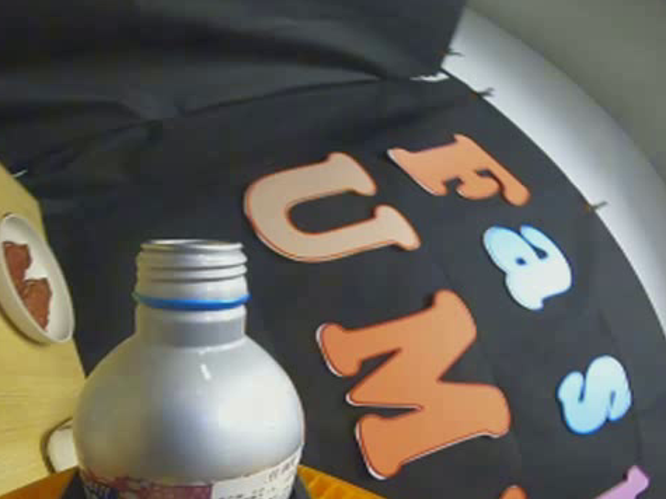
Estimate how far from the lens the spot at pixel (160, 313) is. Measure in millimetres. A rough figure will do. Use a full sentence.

The distance between the lens and the spot at pixel (160, 313) is 98 mm.

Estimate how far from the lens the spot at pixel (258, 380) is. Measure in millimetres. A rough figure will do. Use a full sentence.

The distance between the lens and the spot at pixel (258, 380) is 106 mm.

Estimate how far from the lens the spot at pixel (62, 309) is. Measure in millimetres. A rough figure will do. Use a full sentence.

The distance between the lens and the spot at pixel (62, 309) is 557 mm.

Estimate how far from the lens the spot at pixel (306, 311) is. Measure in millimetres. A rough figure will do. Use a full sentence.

The distance between the lens and the spot at pixel (306, 311) is 791 mm.

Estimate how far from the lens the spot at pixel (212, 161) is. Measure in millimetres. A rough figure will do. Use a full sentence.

The distance between the lens and the spot at pixel (212, 161) is 903 mm.

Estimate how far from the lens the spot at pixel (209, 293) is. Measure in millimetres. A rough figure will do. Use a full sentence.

The distance between the lens and the spot at pixel (209, 293) is 100 mm.

